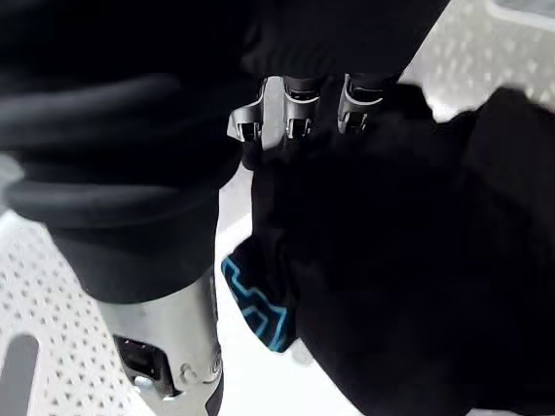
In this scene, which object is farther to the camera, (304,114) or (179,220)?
(304,114)

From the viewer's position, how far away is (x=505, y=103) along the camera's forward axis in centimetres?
15.6

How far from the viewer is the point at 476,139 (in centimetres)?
16.5

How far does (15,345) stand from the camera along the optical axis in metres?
0.20

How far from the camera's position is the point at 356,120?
0.15 m

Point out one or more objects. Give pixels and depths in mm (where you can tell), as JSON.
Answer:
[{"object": "black clothes", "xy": [429, 270]}, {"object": "bright blue marking", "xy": [255, 308], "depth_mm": 193}]

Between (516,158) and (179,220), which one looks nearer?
(179,220)

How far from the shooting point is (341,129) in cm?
16.7

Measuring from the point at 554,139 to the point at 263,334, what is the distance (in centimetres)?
18.1

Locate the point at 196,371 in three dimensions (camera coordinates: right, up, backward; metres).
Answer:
(-0.022, -0.045, -0.077)

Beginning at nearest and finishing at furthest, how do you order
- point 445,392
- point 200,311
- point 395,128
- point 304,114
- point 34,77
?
point 34,77 < point 200,311 < point 445,392 < point 304,114 < point 395,128

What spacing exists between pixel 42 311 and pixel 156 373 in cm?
21.7

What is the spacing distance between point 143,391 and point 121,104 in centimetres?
7.4

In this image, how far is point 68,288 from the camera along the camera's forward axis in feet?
0.75

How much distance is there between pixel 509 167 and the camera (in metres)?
0.15

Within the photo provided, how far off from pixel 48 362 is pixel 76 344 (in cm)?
2.2

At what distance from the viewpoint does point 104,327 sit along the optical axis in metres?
0.24

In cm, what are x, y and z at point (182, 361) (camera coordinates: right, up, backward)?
(-2.5, -4.0, -7.3)
